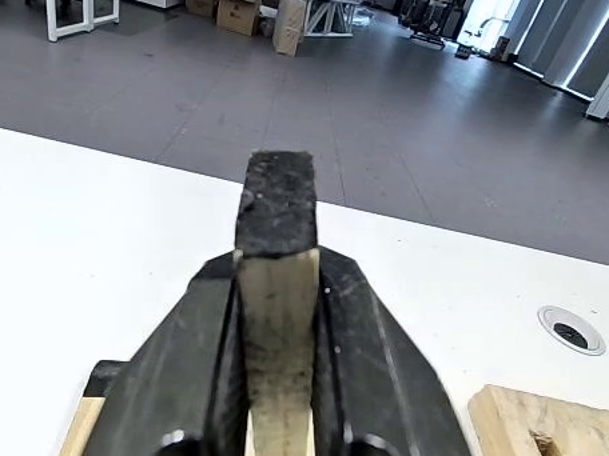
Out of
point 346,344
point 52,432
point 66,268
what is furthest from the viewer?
point 66,268

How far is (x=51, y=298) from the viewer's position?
0.263 meters

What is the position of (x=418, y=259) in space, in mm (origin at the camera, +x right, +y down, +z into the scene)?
(117, 32, 416)

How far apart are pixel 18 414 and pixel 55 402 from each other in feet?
0.055

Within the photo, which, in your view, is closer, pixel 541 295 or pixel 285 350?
pixel 285 350

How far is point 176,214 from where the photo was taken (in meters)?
0.372

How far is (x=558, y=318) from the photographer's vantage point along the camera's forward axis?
0.392m

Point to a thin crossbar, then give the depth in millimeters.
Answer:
(275, 299), 67 millimeters

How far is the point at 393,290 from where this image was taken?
36.4 cm

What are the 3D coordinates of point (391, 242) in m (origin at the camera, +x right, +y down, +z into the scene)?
(0.092, 0.015, 0.429)

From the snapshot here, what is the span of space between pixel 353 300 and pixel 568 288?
0.465m

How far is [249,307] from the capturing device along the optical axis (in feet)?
0.223

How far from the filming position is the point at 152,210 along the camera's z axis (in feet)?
1.210

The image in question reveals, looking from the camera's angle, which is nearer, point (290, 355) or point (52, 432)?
point (290, 355)

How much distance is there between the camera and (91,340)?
0.245 meters

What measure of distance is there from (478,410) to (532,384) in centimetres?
7.7

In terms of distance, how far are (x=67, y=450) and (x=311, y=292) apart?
184mm

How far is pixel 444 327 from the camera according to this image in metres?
0.339
